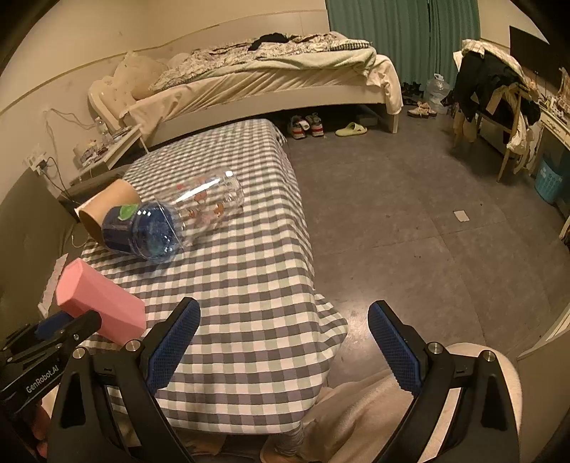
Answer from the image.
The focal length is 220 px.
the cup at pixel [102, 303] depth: 14.3 cm
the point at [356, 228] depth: 88.8 cm
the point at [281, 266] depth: 21.7 cm
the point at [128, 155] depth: 108.6 cm
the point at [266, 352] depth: 16.5 cm
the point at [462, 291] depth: 62.4 cm
